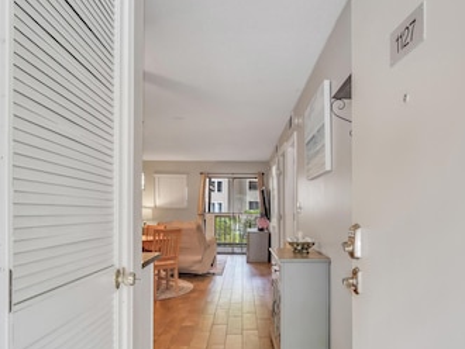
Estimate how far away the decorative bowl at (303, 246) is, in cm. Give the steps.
Edges: (287, 243), (315, 243)
Real span: about 22.7 cm
Span in pixels = 315 - 287 = 28 px
Focal length: about 360 px
Depth = focal length * real span / span in pixels = 360 * 22.7 / 28 = 291.9 cm
